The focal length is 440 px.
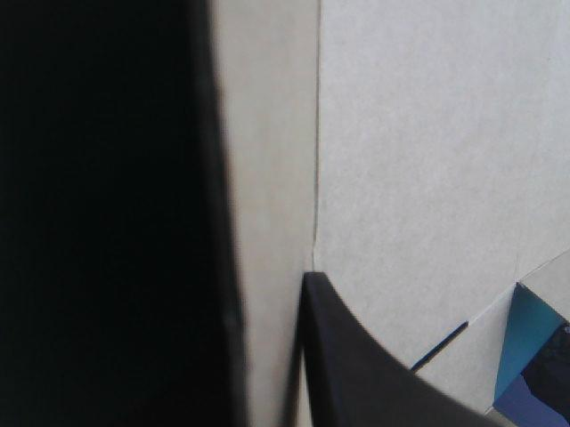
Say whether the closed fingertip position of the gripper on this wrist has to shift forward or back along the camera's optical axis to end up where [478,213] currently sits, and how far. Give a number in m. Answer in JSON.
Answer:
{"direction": "forward", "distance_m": 0.133}

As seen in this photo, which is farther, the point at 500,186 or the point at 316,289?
the point at 500,186

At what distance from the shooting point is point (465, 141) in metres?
0.222

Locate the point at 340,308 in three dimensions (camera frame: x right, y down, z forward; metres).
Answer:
(0.013, 0.025, 0.095)

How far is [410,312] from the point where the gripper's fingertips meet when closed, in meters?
0.134

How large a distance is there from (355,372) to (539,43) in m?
0.243

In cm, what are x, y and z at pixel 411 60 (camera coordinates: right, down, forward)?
(5.2, -5.3, 17.8)

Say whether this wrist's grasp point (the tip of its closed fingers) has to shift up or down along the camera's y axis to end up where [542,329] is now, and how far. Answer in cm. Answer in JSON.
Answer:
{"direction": "down", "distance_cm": 6.8}

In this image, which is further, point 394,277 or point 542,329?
point 542,329

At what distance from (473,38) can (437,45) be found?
2.8 cm

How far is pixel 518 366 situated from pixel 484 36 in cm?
26.0

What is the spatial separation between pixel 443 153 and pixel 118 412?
0.170 metres

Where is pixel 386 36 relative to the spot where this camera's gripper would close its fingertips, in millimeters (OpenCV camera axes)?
(37, -89, 44)

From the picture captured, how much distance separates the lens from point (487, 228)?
0.872 ft

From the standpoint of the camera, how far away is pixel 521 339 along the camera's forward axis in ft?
1.090

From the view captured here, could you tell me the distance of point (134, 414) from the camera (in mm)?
62

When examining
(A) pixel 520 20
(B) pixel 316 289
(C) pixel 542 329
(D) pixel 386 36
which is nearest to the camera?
(B) pixel 316 289

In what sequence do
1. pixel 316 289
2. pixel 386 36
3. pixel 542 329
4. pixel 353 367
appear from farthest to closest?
1. pixel 542 329
2. pixel 386 36
3. pixel 316 289
4. pixel 353 367

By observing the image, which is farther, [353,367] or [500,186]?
[500,186]

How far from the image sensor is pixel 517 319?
1.082ft

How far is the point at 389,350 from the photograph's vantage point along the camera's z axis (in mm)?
228

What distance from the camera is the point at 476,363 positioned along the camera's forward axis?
1.039 ft

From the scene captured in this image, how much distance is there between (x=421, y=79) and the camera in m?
0.185

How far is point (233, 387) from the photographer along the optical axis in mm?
69

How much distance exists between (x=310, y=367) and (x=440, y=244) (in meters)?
0.158

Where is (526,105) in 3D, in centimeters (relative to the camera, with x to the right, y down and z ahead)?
(14.1, -5.0, 25.5)

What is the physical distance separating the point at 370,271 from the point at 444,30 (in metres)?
0.108
